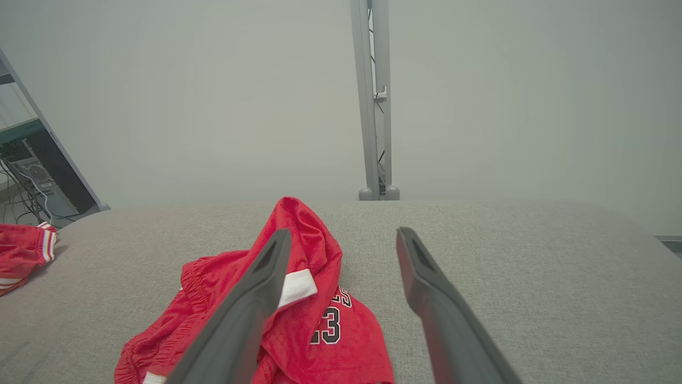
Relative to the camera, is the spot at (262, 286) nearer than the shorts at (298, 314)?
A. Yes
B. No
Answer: A
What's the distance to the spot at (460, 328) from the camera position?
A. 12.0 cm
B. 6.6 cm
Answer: B
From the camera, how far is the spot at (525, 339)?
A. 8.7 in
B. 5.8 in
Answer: A
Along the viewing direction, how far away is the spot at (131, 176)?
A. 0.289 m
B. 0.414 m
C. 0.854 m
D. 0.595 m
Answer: C
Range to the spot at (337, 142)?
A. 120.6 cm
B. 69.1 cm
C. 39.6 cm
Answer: B
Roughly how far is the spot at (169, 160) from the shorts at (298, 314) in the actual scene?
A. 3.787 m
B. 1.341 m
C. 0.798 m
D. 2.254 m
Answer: C
